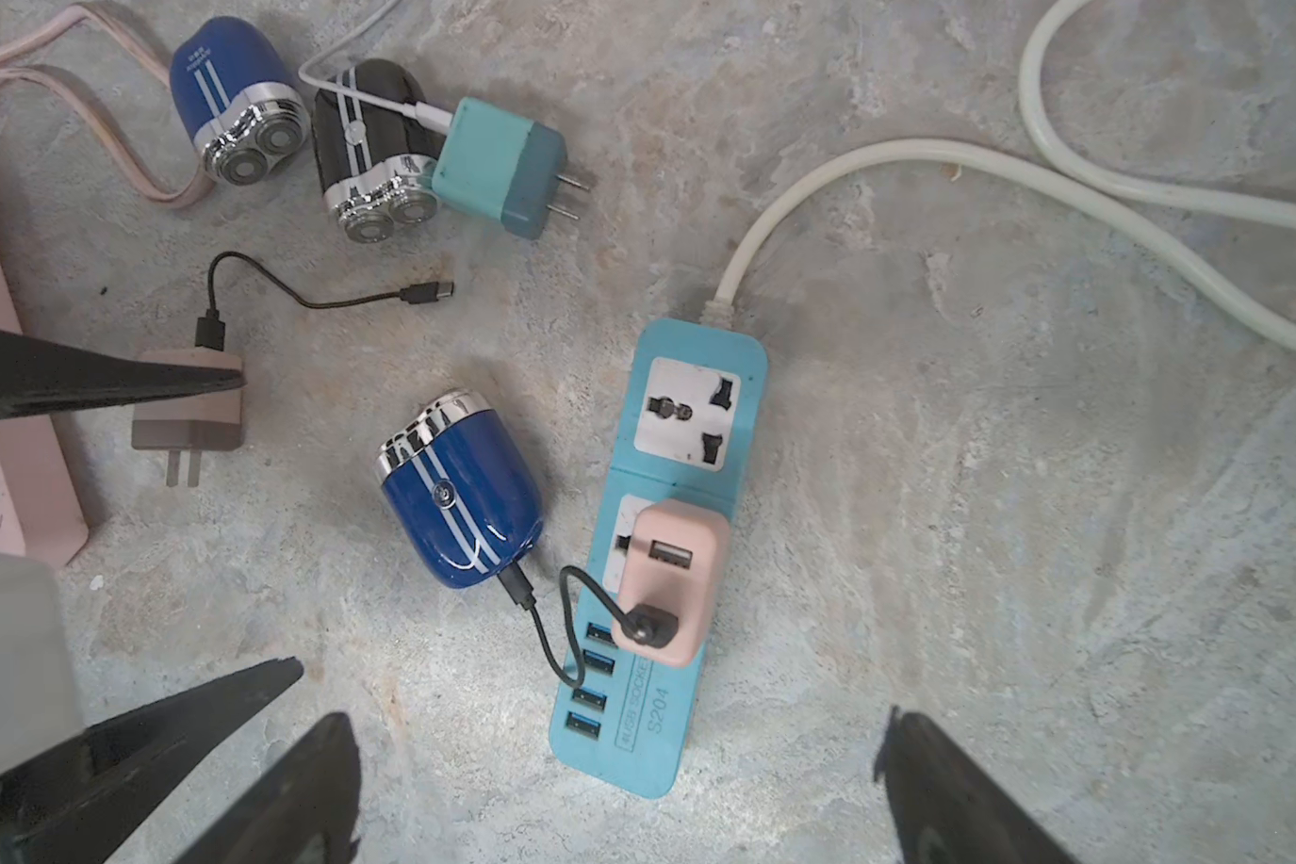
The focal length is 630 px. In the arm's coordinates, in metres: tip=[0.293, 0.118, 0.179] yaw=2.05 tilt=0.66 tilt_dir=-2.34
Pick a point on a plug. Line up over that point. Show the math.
Plug: pixel (681, 535)
Going straight down, the gripper lands at: (699, 620)
Error right in the image ≈ -0.005 m
Error up in the image ≈ 0.022 m
Image right, in the arm's axes = (cos(yaw), sin(yaw)) = (cos(2.05), sin(2.05)) = (-0.461, 0.887)
Image up, in the arm's axes = (-sin(yaw), cos(yaw)) = (-0.887, -0.461)
Move = error right × image right + error up × image up = -0.005 × (-0.461, 0.887) + 0.022 × (-0.887, -0.461) = (-0.017, -0.015) m
New position = tip + move = (0.293, 0.118) + (-0.017, -0.015) = (0.276, 0.103) m
Length of the move = √((-0.017)² + (-0.015)²) = 0.023 m
Lined up before the move (within 0.02 m)? 0.023 ≥ 0.02, so no
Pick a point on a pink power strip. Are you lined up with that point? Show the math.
Pink power strip: pixel (9, 456)
Going straight down, the gripper lands at: (699, 620)
Error right in the image ≈ -0.340 m
Error up in the image ≈ 0.047 m
Image right, in the arm's axes = (cos(yaw), sin(yaw)) = (cos(2.05), sin(2.05)) = (-0.461, 0.887)
Image up, in the arm's axes = (-sin(yaw), cos(yaw)) = (-0.887, -0.461)
Move = error right × image right + error up × image up = -0.340 × (-0.461, 0.887) + 0.047 × (-0.887, -0.461) = (0.115, -0.323) m
New position = tip + move = (0.293, 0.118) + (0.115, -0.323) = (0.408, -0.205) m
Length of the move = √(0.115² + (-0.323)²) = 0.343 m
Lined up (within 0.02 m)? 0.343 ≥ 0.02, so no
